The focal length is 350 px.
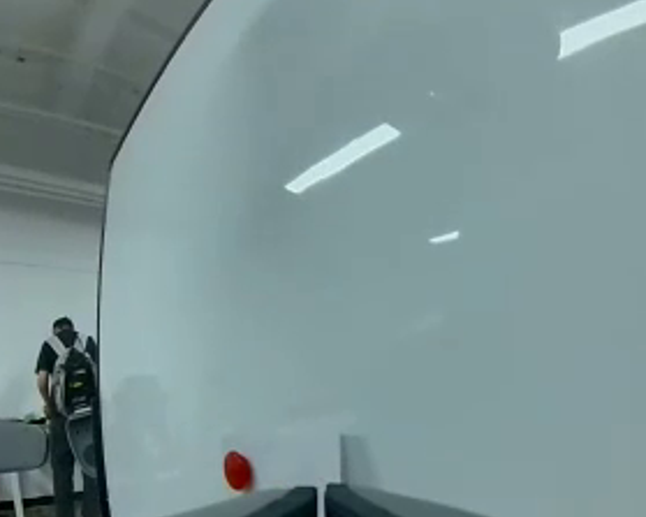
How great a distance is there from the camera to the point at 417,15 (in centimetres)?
17.6

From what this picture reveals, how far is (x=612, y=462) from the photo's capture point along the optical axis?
8.3cm

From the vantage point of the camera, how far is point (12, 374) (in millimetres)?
2361

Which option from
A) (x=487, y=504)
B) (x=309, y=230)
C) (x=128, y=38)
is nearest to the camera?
(x=487, y=504)

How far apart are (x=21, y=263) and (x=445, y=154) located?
3844mm

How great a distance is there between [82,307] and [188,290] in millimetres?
3481

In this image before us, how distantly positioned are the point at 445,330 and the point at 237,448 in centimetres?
18.8

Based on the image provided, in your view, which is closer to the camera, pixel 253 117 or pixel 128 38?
pixel 253 117

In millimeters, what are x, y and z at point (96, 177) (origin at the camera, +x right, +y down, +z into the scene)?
(-2212, -849, 3097)

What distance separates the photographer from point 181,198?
37.6 cm

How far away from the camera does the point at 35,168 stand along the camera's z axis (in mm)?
2708

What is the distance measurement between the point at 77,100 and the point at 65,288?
6.004ft

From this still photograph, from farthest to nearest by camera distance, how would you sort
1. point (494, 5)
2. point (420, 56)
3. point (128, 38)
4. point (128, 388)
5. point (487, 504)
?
point (128, 38)
point (128, 388)
point (420, 56)
point (494, 5)
point (487, 504)

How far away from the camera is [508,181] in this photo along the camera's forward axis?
13.1cm

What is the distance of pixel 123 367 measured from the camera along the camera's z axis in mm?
488

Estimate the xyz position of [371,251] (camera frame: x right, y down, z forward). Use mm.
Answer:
(24, -4, 175)

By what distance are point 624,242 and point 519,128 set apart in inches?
2.36

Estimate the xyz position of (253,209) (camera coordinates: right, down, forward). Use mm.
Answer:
(-52, -37, 262)

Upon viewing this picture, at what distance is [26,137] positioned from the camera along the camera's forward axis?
2.66 metres

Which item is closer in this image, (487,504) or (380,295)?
(487,504)

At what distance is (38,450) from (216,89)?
357 mm

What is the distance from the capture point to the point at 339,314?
18.3 cm

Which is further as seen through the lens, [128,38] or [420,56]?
[128,38]
